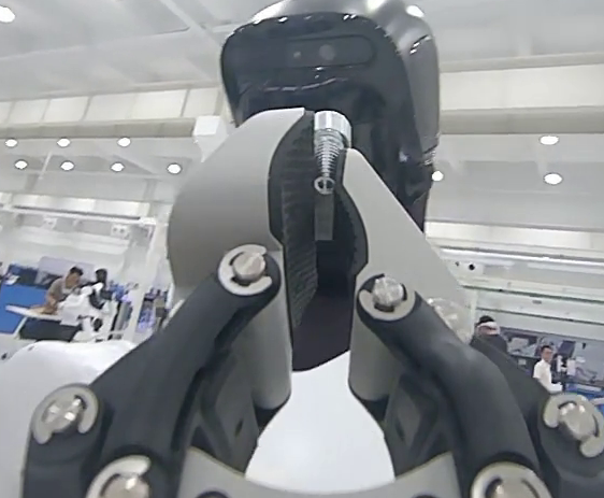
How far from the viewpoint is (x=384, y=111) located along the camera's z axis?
13.61 inches

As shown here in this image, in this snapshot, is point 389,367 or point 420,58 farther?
point 420,58

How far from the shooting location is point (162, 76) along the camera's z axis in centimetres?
631.2

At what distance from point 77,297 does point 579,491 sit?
704.5cm

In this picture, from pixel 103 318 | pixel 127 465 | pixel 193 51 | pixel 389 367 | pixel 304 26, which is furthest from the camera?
pixel 103 318

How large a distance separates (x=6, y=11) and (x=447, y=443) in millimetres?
6863

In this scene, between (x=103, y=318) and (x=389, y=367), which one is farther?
(x=103, y=318)

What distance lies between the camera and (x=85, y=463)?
0.071 meters

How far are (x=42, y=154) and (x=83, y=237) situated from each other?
4.202ft

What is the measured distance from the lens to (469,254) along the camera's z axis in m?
6.633

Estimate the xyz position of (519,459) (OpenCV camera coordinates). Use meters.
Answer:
(0.028, 0.027, 0.071)

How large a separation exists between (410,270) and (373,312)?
0.016 metres

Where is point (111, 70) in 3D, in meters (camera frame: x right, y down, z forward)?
(-2.442, -2.253, 6.318)

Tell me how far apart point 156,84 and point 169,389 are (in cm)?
706.3

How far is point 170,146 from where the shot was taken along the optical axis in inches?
263.40

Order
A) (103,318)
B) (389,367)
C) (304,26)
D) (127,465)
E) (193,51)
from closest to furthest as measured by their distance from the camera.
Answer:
(127,465), (389,367), (304,26), (193,51), (103,318)

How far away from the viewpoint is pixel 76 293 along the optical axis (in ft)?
21.596

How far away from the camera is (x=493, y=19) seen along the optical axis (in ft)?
14.417

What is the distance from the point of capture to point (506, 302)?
6.623 metres

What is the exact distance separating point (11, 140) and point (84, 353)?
7.508m

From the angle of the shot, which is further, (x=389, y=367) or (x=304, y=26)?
(x=304, y=26)

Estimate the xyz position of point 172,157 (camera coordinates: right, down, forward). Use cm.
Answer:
(-170.8, -119.9, 673.5)

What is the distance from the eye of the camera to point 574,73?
4.826 metres
